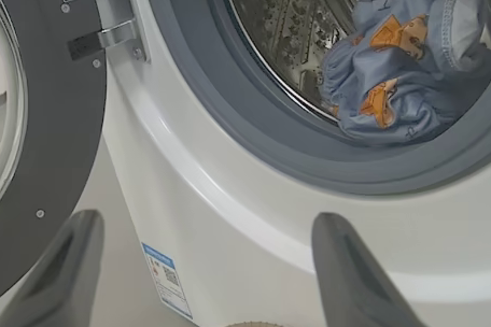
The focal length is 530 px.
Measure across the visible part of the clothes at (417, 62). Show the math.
Actual size ≈ 14.1 cm
Endpoints: (321, 81), (490, 49)
Size in the image = sqrt((490 - 321)^2 + (81 - 49)^2) = 172 px
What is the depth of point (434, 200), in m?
0.356
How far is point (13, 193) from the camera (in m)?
0.511
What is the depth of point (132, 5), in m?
0.492
